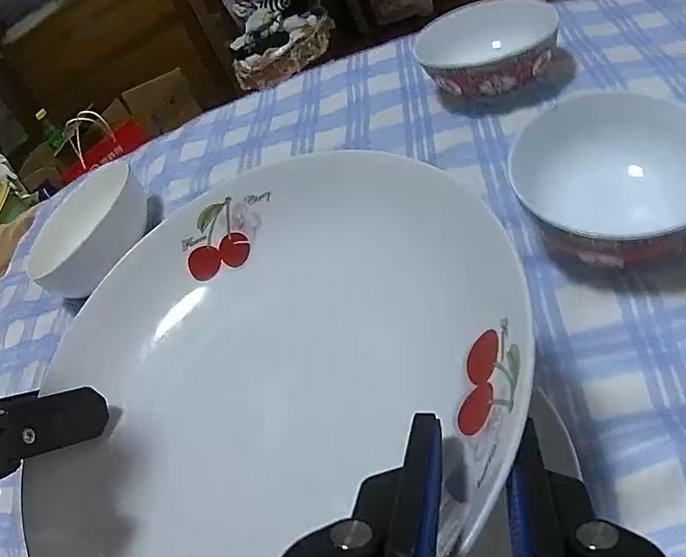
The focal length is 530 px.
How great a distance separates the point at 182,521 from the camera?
164mm

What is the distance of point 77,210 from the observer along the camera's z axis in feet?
1.588

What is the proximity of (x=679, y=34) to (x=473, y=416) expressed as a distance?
414 millimetres

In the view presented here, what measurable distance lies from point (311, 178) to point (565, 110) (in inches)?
6.12

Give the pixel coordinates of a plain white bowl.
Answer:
(88, 230)

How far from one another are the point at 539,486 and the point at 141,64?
5.441ft

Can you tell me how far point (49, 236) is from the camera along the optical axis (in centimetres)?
47.0

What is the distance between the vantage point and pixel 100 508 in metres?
0.171

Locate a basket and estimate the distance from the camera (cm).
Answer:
(283,54), 128.7 cm

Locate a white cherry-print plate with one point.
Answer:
[272, 360]

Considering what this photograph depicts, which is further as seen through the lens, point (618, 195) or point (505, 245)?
point (618, 195)

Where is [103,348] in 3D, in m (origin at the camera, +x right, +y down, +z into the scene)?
(-0.101, 0.027, 0.205)

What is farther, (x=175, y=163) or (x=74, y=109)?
(x=74, y=109)

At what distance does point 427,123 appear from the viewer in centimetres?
39.5

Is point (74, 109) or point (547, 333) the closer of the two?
point (547, 333)

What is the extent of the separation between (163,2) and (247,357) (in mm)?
1464

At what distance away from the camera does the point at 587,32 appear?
0.396m

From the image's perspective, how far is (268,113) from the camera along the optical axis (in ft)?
1.670

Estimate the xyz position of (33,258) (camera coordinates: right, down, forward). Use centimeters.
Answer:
(-29.9, -2.0, 44.7)

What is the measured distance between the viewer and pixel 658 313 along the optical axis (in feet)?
0.718
